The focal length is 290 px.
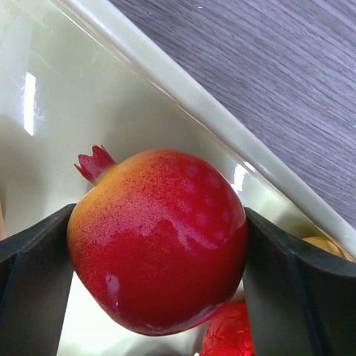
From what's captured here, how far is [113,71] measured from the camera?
13.6cm

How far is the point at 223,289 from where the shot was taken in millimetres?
102

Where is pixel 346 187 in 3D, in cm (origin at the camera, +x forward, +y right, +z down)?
(17.8, 10.0, 0.6)

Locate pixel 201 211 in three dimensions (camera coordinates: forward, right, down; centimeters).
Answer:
(9.8, 0.8, 1.1)

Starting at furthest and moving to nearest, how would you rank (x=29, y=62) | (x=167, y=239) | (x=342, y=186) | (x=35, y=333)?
(x=342, y=186), (x=29, y=62), (x=167, y=239), (x=35, y=333)

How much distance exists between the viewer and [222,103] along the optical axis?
0.496ft

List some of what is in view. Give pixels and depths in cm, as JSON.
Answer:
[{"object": "red toy pomegranate", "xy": [160, 237], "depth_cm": 9.4}]

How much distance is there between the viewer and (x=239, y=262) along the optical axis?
103mm

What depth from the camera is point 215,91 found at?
0.15m

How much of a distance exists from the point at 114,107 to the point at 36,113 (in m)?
0.04

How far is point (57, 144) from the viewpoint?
0.483 ft

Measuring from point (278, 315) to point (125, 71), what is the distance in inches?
4.62

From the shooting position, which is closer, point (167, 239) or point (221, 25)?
point (167, 239)

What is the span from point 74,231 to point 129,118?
66mm

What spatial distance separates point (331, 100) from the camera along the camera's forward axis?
15.7 cm

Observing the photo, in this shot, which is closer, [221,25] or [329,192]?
[221,25]

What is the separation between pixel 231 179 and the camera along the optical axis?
165mm

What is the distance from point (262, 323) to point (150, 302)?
0.04 meters
